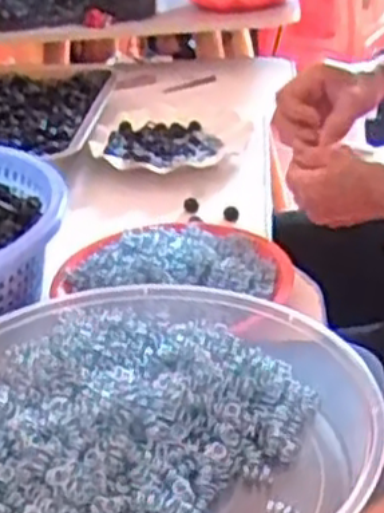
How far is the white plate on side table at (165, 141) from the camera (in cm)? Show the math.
Edges: (88, 142), (244, 144)
Actual span ≈ 17.6 cm
Span in pixels = √((244 - 88)² + (144 - 142)²) = 156 px
Focal length ≈ 910 px
Distance = focal length × actual span / span in pixels = 910 × 17.6 / 156 = 102.7 cm
